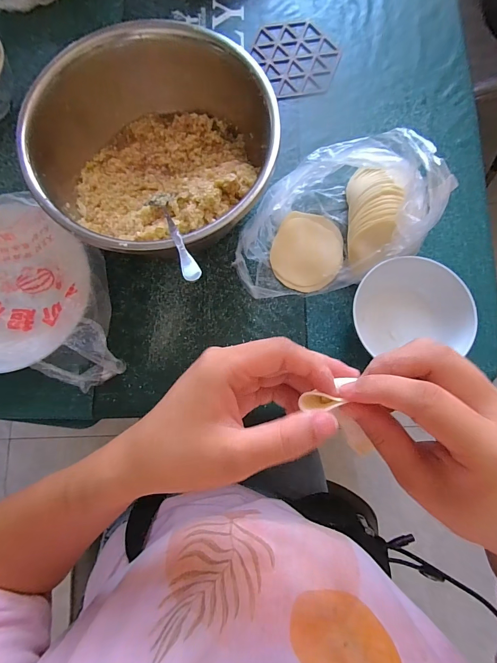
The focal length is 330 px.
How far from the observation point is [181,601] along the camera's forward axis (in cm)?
19.7

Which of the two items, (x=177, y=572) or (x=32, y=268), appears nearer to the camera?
(x=177, y=572)

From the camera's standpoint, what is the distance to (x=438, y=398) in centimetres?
14.9

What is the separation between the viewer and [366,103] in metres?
0.459

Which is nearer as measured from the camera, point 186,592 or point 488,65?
point 186,592

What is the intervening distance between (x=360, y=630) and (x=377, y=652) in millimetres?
13

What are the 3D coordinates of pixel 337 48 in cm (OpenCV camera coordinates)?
(12.9, -41.0, 47.4)

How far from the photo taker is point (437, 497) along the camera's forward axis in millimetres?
164

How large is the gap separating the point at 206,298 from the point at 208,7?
0.452 m

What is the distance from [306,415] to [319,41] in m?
0.564

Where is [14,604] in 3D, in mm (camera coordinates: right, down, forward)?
(-151, 176, 212)

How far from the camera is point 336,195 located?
426mm

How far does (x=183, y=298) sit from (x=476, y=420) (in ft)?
1.078

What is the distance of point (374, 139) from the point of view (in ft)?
1.004

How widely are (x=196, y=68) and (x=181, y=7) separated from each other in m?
0.193

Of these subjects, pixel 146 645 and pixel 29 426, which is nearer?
pixel 146 645

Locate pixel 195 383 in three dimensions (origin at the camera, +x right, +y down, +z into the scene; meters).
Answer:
(-0.027, 0.027, 0.169)

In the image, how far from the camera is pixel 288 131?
451mm

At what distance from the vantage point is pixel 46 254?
1.280ft

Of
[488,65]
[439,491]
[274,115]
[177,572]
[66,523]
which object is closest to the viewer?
[439,491]

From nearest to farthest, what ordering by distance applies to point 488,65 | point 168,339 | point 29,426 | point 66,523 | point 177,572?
point 66,523
point 177,572
point 168,339
point 488,65
point 29,426

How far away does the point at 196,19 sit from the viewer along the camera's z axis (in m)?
0.487

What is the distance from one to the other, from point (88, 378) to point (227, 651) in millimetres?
281
